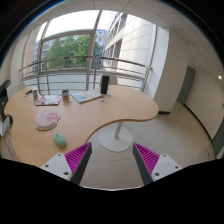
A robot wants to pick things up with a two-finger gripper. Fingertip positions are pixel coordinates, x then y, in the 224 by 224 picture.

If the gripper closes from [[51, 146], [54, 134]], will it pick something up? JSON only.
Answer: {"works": false, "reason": "slips"}

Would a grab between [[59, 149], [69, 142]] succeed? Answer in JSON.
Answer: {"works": false, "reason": "slips"}

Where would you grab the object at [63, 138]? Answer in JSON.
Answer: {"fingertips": [[55, 144], [65, 137]]}

